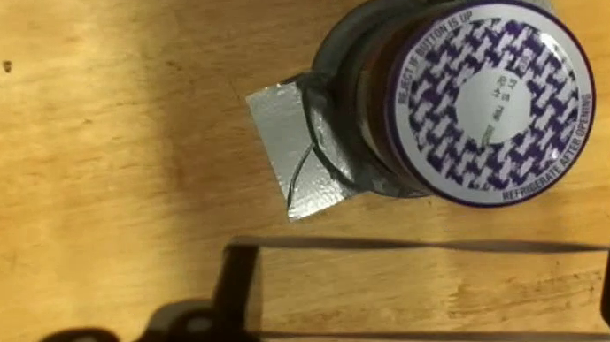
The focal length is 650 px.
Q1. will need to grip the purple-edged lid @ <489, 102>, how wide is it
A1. That'd be about 6.6 centimeters.

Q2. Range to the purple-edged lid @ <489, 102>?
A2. It's roughly 20.4 centimeters from the lens.

